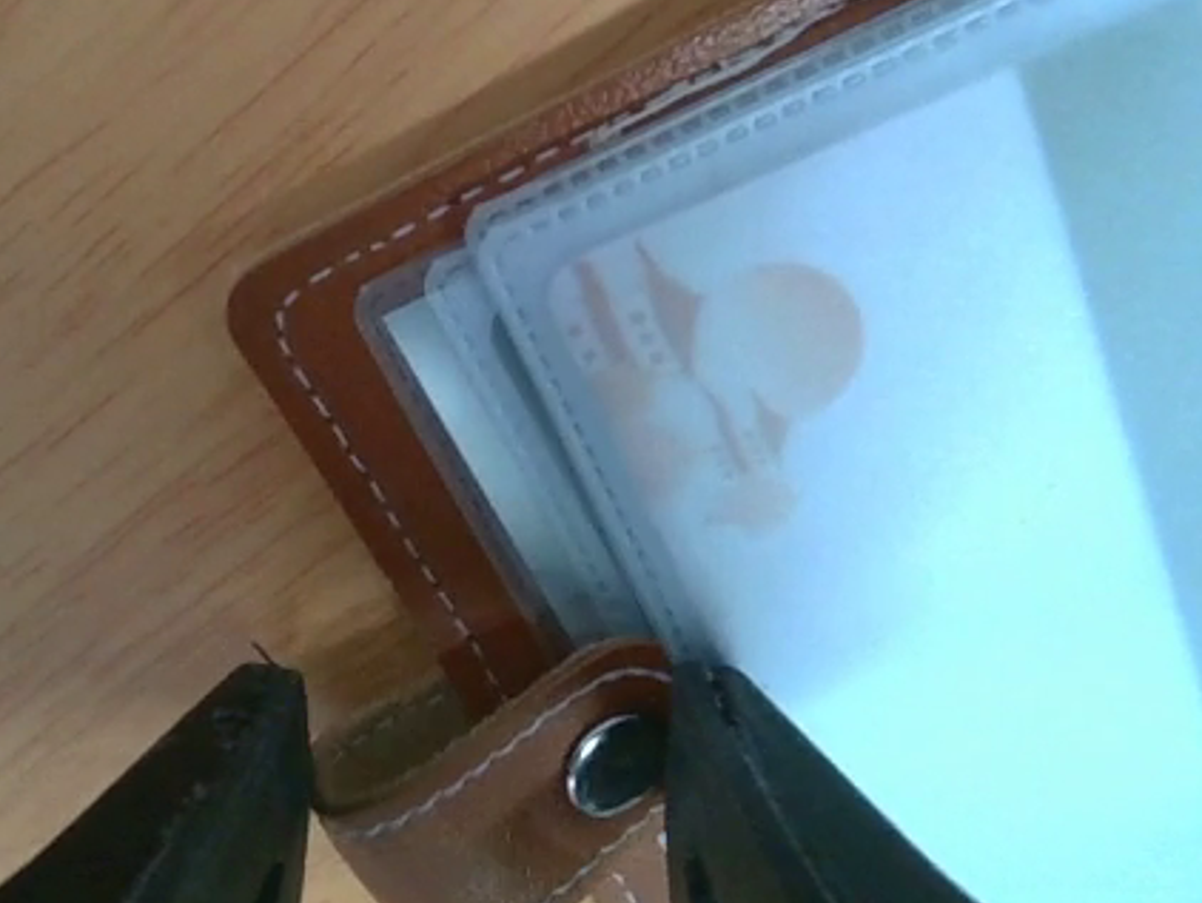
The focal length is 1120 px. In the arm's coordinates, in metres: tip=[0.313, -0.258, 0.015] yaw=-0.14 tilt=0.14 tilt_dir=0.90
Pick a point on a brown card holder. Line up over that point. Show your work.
Brown card holder: pixel (448, 810)
Going straight down, the gripper lands at: (488, 728)
Offset right in the image ≈ -0.003 m
Offset up in the image ≈ -0.001 m
Image right, in the arm's axes = (cos(yaw), sin(yaw)) = (cos(-0.14), sin(-0.14)) = (0.990, -0.140)
Image up, in the arm's axes = (-sin(yaw), cos(yaw)) = (0.140, 0.990)
Move = offset right × image right + offset up × image up = -0.003 × (0.990, -0.140) + (-0.001) × (0.140, 0.990) = (-0.003, -0.001) m
Target = tip + move = (0.313, -0.258) + (-0.003, -0.001) = (0.310, -0.259) m
Distance to move = √((-0.003)² + (-0.001)²) = 0.003 m
Lined up to begin with (within 0.02 m)? 0.003 < 0.02, so yes
